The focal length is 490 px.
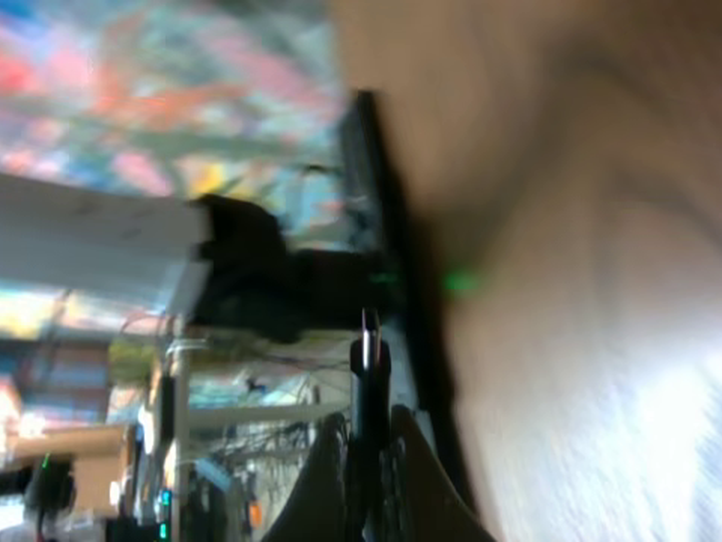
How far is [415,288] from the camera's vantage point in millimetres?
376

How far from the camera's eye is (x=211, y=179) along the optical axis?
1.14 meters

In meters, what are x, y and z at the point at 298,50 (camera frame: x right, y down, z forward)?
(-0.109, -0.384, 0.844)

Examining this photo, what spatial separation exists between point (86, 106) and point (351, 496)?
3.350 feet

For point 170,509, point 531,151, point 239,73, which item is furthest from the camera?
point 170,509

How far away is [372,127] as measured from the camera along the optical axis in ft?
1.46

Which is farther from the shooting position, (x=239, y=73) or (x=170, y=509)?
(x=170, y=509)

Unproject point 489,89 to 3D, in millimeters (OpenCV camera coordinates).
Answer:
(84, -119, 320)

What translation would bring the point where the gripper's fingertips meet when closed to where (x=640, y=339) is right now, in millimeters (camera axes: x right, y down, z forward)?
(127, -4, 124)

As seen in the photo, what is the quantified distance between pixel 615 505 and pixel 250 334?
22.4cm

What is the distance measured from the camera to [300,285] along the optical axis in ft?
1.11

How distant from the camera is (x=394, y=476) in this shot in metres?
0.07

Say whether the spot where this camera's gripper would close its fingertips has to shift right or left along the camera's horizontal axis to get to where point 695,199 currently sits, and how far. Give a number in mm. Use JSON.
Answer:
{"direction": "right", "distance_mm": 140}

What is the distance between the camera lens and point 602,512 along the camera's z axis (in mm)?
230

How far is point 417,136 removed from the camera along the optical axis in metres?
0.40

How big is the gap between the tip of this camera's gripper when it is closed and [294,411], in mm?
1636

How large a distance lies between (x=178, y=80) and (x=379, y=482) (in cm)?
94.0

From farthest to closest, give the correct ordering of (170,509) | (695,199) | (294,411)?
(294,411) → (170,509) → (695,199)

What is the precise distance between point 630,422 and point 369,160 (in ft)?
0.93

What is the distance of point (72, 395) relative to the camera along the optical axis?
1777 mm

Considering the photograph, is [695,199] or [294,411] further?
[294,411]

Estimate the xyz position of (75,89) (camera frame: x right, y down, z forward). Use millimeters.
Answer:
(-506, -322, 849)

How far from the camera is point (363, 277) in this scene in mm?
369

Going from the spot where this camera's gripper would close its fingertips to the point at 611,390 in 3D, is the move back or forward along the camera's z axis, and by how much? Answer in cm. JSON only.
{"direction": "forward", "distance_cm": 13.6}

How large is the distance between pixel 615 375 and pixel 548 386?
0.04 metres

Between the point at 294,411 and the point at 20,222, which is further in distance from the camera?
the point at 294,411

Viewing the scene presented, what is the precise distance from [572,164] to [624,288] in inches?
2.85
